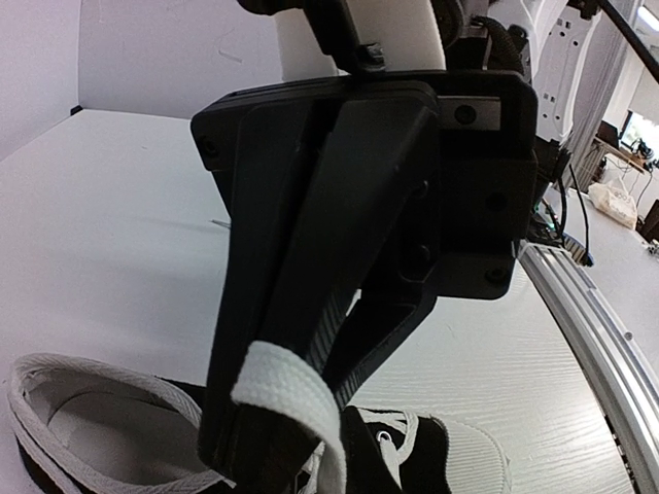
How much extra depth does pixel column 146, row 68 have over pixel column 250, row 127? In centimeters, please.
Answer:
44.9 centimeters
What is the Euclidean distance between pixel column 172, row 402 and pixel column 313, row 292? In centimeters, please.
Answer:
9.1 centimeters
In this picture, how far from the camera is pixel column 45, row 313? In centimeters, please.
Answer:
19.6 centimeters
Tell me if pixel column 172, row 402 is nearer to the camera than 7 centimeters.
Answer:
nope
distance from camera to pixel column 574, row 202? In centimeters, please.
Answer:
65.1 centimeters
